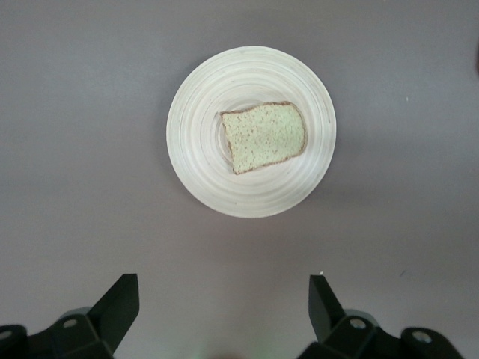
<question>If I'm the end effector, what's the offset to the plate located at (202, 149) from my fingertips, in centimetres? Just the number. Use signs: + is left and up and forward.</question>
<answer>6.4, 9.0, 38.4</answer>
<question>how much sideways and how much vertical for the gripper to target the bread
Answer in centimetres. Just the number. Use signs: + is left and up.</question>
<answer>-4.9, 11.3</answer>
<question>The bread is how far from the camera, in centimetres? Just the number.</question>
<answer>52.7</answer>
